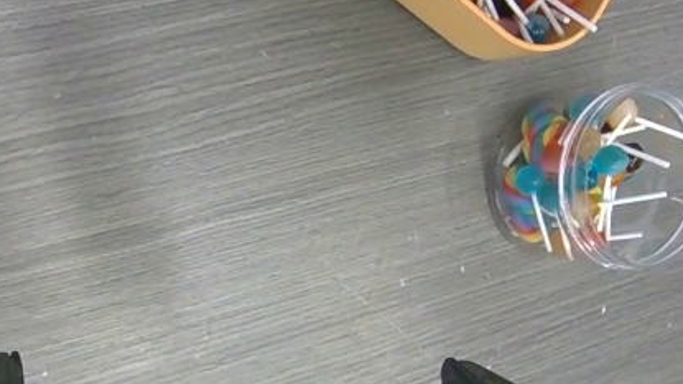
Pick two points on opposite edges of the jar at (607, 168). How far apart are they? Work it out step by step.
True size: about 8.4 cm
Opposite edges: (591, 261), (623, 86)
Apparent size = sqrt((623 - 591)^2 + (261 - 86)^2) = 178 px
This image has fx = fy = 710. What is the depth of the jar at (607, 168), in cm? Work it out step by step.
Distance from the camera = focal length * true size / apparent size = 710 * 8.4 / 178 = 33.5 cm
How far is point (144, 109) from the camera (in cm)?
30.6
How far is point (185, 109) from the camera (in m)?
0.311
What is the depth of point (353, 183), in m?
0.339
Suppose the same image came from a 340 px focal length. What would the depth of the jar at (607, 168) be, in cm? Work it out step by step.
Distance from the camera = focal length * true size / apparent size = 340 * 8.4 / 178 = 16.0 cm
